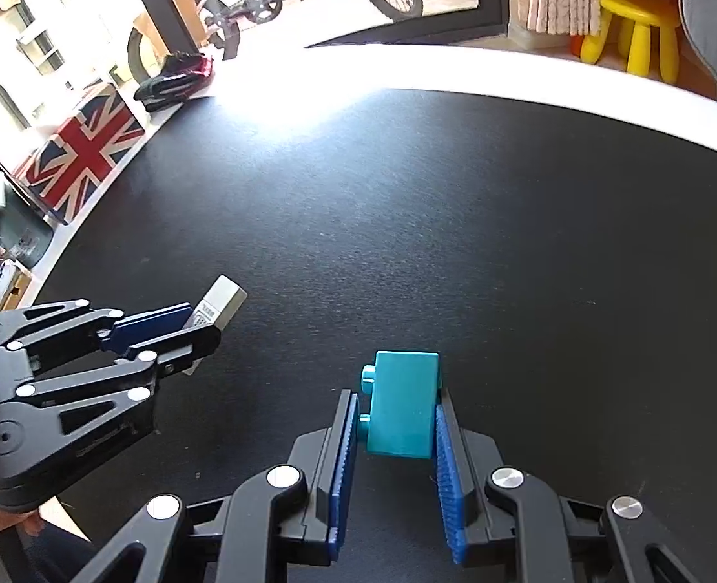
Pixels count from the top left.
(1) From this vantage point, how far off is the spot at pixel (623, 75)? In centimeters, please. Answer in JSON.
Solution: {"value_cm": 28}
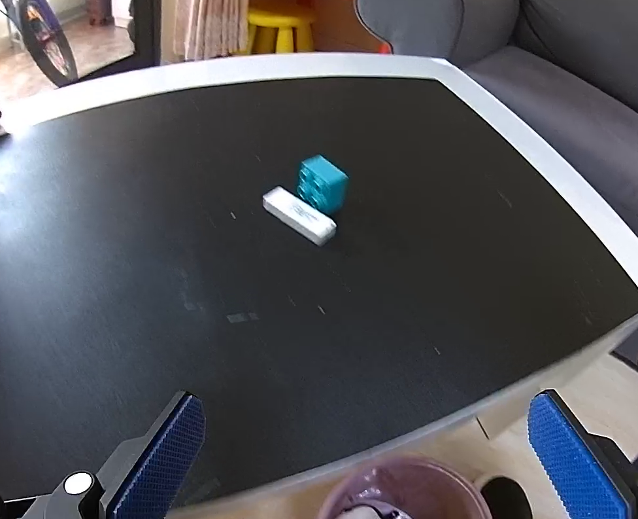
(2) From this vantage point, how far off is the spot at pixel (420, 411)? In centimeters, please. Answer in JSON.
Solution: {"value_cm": 22}
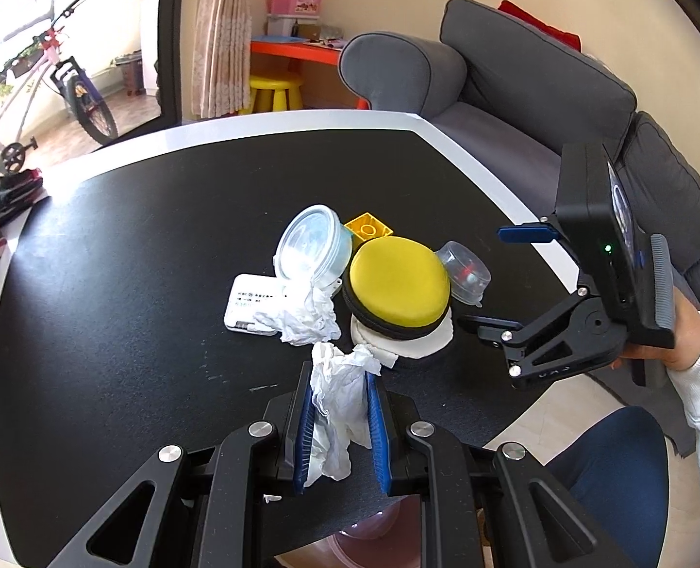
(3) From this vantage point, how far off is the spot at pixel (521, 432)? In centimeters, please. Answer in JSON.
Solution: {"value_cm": 63}
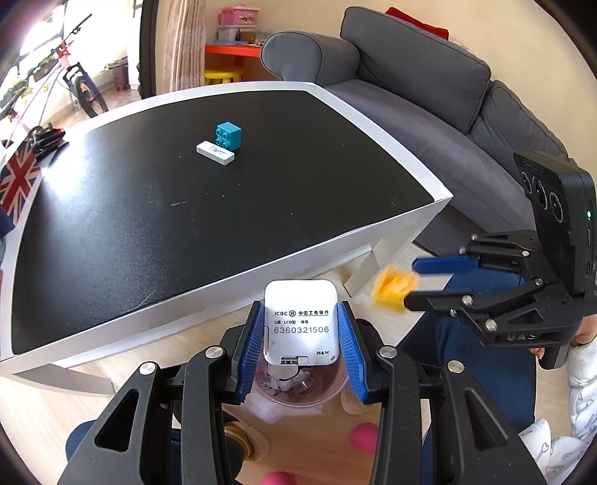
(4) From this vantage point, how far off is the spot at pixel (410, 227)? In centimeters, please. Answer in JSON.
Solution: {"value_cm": 43}
